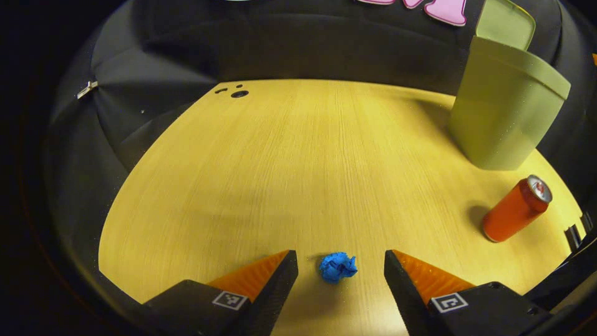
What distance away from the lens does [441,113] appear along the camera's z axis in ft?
1.479

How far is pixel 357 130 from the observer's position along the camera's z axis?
384mm

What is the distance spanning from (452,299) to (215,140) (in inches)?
16.64

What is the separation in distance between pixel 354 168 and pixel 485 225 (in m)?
0.235

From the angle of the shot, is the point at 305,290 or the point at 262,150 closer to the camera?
the point at 305,290

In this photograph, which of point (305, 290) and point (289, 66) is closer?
point (305, 290)

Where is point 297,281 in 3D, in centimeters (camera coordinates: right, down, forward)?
(-0.7, 13.6, 18.0)

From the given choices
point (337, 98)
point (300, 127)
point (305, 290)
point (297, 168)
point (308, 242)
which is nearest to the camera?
point (305, 290)

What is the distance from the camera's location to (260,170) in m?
0.307

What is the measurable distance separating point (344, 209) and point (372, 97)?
41.6 cm

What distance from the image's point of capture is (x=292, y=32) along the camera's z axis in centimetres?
43.8

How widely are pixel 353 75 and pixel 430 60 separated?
25.9 centimetres

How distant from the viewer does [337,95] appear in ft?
1.698

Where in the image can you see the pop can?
(515,210)

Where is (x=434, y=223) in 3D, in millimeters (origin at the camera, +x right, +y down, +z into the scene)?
(179, 88, 214)

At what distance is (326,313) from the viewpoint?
15.0cm

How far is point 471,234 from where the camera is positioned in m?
0.187

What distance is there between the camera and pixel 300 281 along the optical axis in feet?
0.591
